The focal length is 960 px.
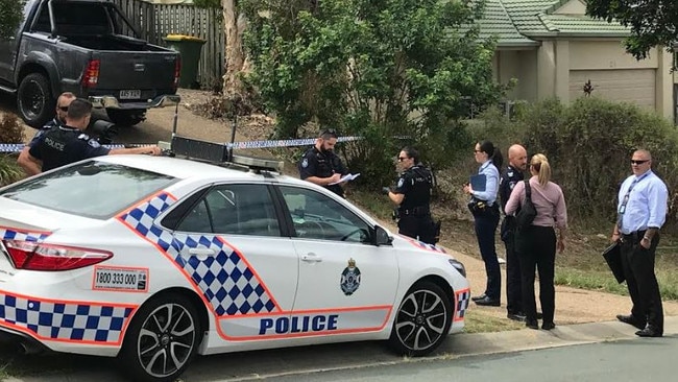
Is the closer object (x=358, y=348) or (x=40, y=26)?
(x=358, y=348)

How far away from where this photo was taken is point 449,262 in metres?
7.90

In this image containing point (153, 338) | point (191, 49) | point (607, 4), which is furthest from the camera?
point (191, 49)

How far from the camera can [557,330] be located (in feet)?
30.1

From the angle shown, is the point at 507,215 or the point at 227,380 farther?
the point at 507,215

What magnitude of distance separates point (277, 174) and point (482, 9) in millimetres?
9747

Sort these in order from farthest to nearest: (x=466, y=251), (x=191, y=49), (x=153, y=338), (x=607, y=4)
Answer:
(x=191, y=49)
(x=607, y=4)
(x=466, y=251)
(x=153, y=338)

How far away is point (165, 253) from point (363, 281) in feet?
5.73

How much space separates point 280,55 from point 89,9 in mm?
3172

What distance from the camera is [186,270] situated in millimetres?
6117

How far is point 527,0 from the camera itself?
25.9 metres

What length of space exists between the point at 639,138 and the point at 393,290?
36.2ft

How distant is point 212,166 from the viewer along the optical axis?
275 inches

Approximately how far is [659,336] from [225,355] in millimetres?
4608

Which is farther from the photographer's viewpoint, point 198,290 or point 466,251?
point 466,251

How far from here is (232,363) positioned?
702 cm

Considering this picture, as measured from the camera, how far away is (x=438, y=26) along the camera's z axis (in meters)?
14.9

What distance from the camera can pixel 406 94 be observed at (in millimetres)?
15305

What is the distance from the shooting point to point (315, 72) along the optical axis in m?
14.8

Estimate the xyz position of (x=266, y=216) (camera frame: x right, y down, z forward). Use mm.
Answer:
(-514, 181, 6793)

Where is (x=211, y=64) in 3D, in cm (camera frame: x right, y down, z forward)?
(-294, -291, 2205)

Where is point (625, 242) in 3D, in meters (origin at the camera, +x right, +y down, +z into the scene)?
(2.83, 0.51, 9.48)

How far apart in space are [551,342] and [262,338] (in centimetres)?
331
